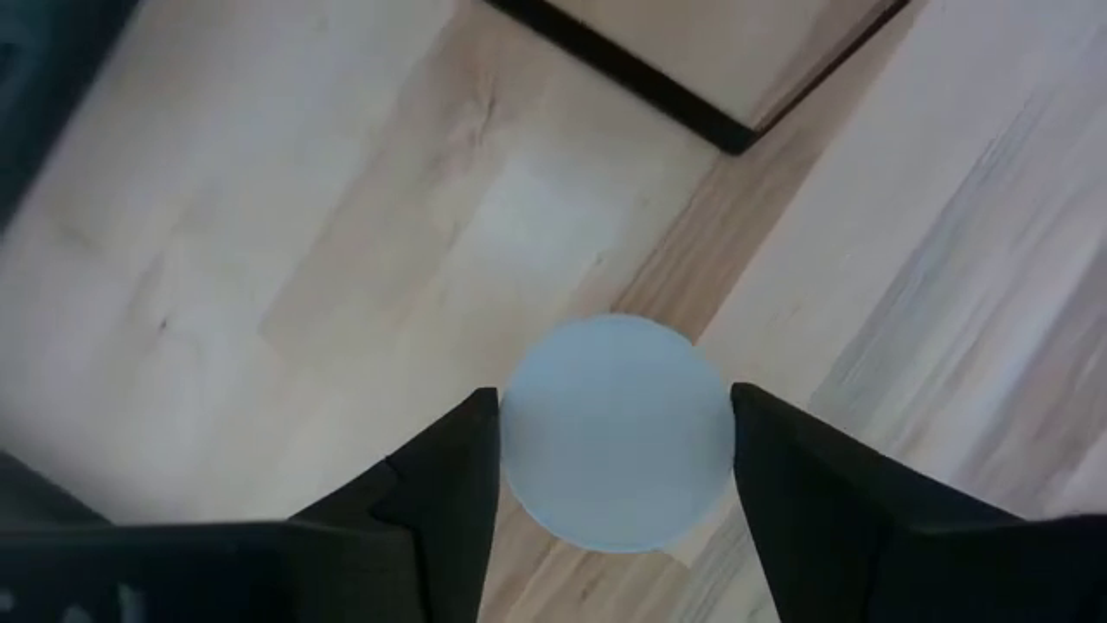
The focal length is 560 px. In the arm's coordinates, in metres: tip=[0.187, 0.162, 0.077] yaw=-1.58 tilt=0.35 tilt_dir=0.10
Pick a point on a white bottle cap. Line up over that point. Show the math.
White bottle cap: at (616, 454)
Where the gripper would land: (610, 414)
Gap right in the picture: about 0.001 m
Gap up in the picture: about -0.006 m
Picture right, in the arm's axes = (cos(yaw), sin(yaw)) = (cos(-1.58), sin(-1.58)) = (-0.009, -1.000)
Picture up, in the arm's axes = (-sin(yaw), cos(yaw)) = (1.000, -0.009)
Move = gap right * picture right + gap up * picture up = 0.001 * (-0.009, -1.000) + (-0.006) * (1.000, -0.009) = (-0.006, -0.001) m
Target = tip + move = (0.187, 0.162) + (-0.006, -0.001) = (0.181, 0.161) m
Distance to move = sqrt((-0.006)^2 + (-0.001)^2) = 0.006 m
Lined up before the move (within 0.02 m)? 0.006 < 0.02, so yes
